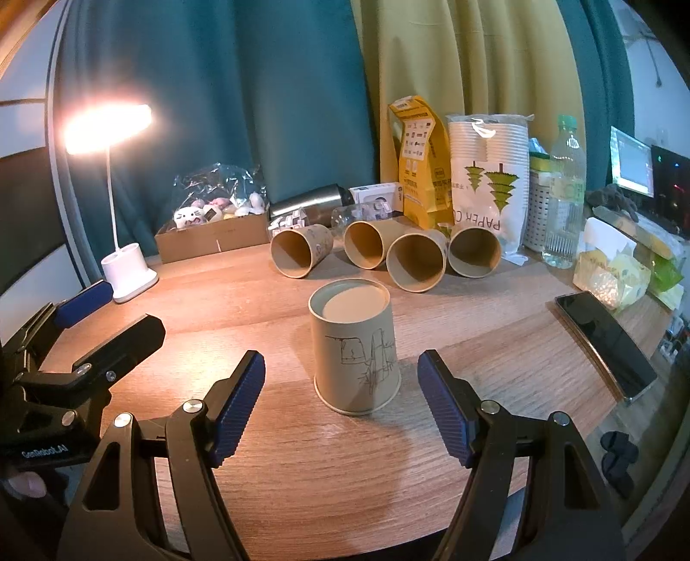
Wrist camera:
Is it the case that the surface at [261, 176] lies farther from the camera than the surface at [262, 307]? Answer: Yes
Straight-line distance, the surface at [453, 79] to the surface at [197, 375]? Answer: 29.0 inches or so.
What's the distance from my viewpoint to the surface at [163, 360]? Answer: That's 9.4 inches.
How far into the scene is the surface at [255, 278], counting from the camera? Answer: 15.2 inches from the camera.
What's the depth of the surface at [197, 375] in this frame? Answer: About 8.7 inches.
what is distance of the surface at [167, 123] to the camera Answer: About 16.3 inches.
